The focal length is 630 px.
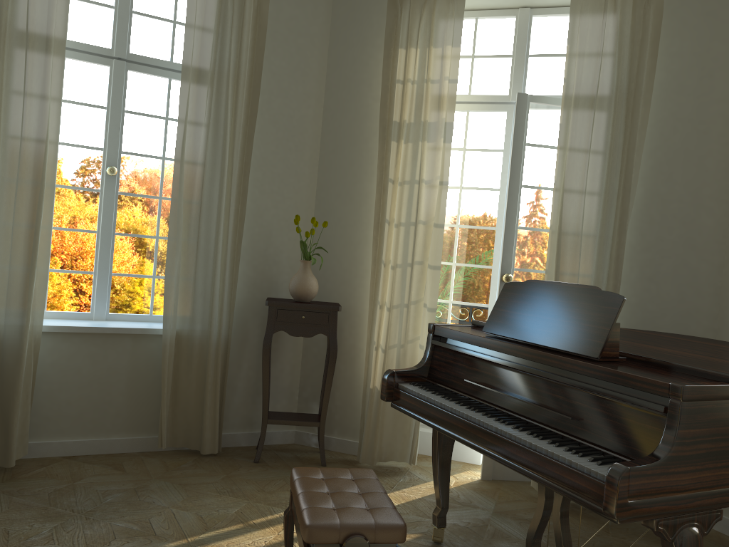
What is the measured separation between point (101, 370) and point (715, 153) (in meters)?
4.21

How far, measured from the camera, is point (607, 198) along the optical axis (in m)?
4.00

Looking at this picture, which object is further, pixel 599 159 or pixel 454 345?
pixel 599 159

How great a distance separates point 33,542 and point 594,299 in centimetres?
277

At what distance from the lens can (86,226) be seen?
14.5 feet

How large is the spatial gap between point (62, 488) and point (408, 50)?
354 cm

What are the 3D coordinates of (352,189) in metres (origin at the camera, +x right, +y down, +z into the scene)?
(-0.09, -0.63, 4.73)

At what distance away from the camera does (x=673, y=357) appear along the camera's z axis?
8.26 ft

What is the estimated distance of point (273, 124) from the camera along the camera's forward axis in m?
4.64

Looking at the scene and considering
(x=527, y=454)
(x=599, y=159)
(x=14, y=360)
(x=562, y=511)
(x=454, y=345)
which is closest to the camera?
(x=527, y=454)

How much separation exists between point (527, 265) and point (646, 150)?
106 centimetres

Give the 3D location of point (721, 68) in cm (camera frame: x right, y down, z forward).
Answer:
(224, -128, 396)

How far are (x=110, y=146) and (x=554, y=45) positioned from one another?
3.25 meters

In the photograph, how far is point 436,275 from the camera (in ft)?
14.3

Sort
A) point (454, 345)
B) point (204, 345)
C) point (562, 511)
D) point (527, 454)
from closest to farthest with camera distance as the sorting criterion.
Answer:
point (527, 454) → point (562, 511) → point (454, 345) → point (204, 345)

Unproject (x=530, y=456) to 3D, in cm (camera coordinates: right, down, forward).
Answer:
(60, 66, 229)

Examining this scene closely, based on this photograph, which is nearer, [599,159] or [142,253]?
[599,159]

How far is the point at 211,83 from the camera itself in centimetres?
427

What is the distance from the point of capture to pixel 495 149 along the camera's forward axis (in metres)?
4.70

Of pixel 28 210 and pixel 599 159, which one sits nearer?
pixel 28 210

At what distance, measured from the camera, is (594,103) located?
3.99 meters

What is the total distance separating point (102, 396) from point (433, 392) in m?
2.42

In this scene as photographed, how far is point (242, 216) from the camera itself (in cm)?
440
